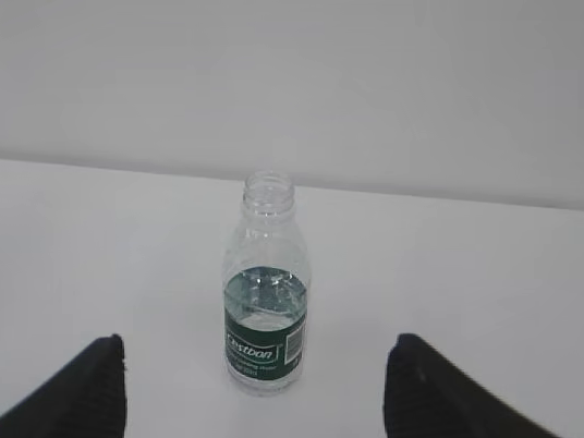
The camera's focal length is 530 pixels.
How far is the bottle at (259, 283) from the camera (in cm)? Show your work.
Real size ≈ 5.5 cm
Opposite edges: (223, 283), (309, 283)
Size in the image = 309 − 223 = 86 px
Depth = focal length × real size / size in the image = 530 × 5.5 / 86 = 33.9 cm
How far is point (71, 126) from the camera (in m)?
0.626
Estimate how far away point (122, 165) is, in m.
0.654
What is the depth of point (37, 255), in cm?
51.4
